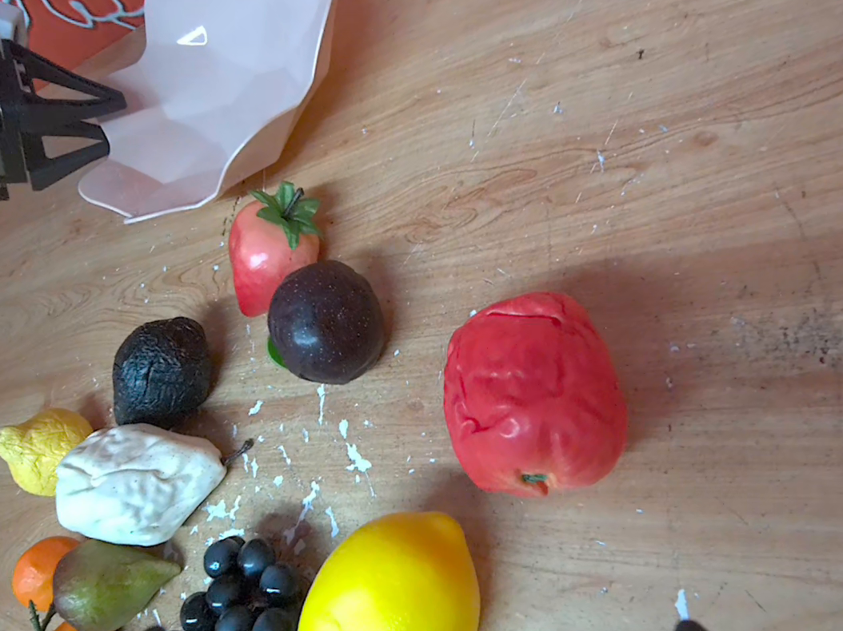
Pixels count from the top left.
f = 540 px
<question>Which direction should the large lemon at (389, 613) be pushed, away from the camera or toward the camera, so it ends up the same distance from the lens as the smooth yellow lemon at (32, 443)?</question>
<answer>away from the camera</answer>
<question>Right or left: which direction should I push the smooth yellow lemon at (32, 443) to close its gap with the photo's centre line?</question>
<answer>right</answer>
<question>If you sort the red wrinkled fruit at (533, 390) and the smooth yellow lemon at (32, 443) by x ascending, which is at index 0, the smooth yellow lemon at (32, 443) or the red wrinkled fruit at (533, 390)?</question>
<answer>the smooth yellow lemon</answer>
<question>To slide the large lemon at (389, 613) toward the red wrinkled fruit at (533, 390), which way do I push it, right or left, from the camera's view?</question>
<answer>right</answer>
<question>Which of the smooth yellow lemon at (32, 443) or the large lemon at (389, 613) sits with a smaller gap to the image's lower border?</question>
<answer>the large lemon</answer>
